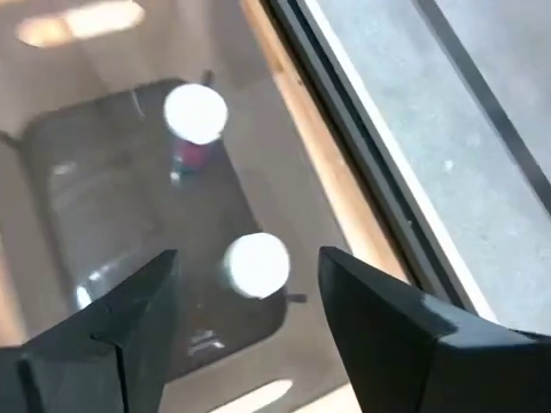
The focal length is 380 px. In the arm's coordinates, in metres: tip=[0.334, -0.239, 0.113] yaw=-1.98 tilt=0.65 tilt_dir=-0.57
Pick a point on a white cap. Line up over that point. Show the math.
White cap: at (194, 108)
Where the gripper would land: (233, 280)
Error right in the picture ~ -0.019 m
Error up in the picture ~ 0.078 m
Picture right, in the arm's axes = (cos(yaw), sin(yaw)) = (cos(-1.98), sin(-1.98)) = (-0.398, -0.917)
Picture up, in the arm's axes = (-sin(yaw), cos(yaw)) = (0.917, -0.398)
Move = error right * picture right + error up * picture up = -0.019 * (-0.398, -0.917) + 0.078 * (0.917, -0.398) = (0.079, -0.014) m
New position = tip + move = (0.334, -0.239) + (0.079, -0.014) = (0.413, -0.253) m
Length of the move = sqrt(0.079**2 + (-0.014)**2) = 0.080 m
Already lined up (within 0.02 m)? 0.080 >= 0.02, so no
